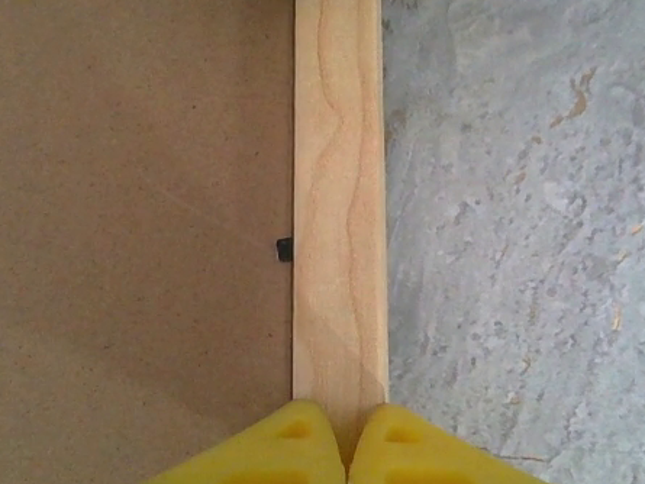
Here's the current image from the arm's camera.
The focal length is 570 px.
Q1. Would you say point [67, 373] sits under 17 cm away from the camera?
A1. yes

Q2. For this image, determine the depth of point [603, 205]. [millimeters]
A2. 119 mm

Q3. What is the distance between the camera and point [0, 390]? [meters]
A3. 0.119 m

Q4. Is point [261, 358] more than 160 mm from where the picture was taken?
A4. no

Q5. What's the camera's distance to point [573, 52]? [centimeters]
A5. 12.4 cm

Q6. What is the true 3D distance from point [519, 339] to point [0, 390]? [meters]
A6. 0.108 m

